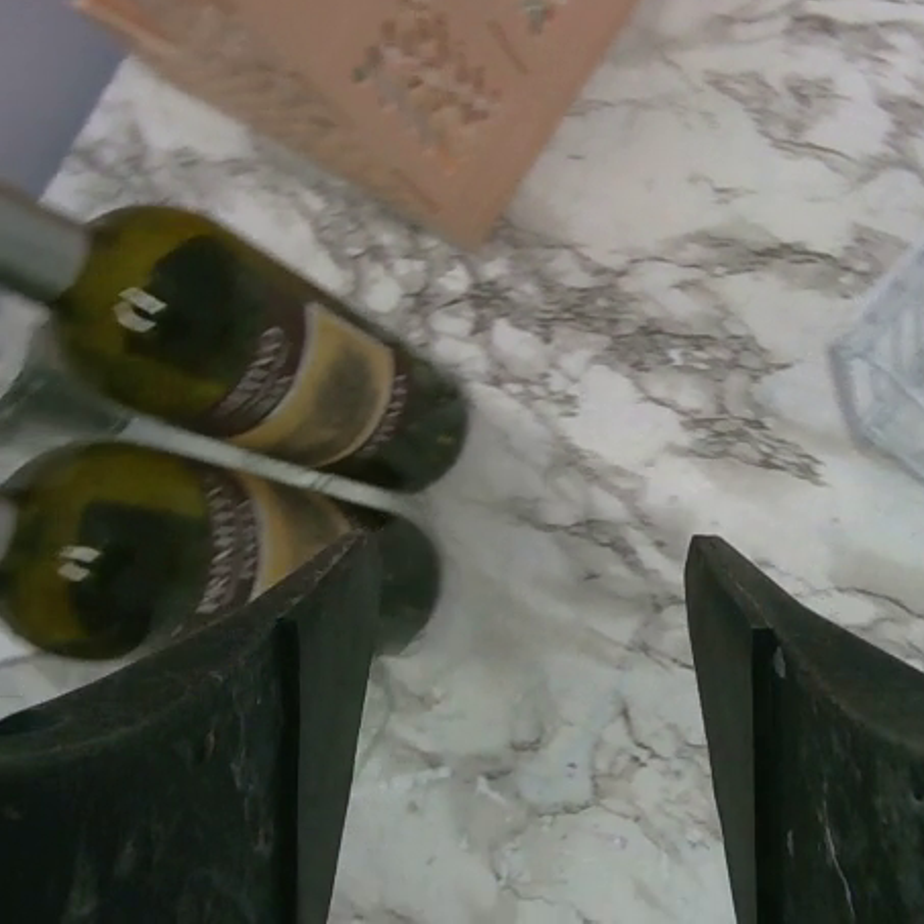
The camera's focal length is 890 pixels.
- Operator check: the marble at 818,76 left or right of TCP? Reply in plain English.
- Right, judging by the image.
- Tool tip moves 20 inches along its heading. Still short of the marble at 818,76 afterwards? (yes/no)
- no
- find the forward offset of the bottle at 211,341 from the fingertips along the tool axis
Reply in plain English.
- Still 5.1 inches.
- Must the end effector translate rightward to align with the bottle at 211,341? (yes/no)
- no
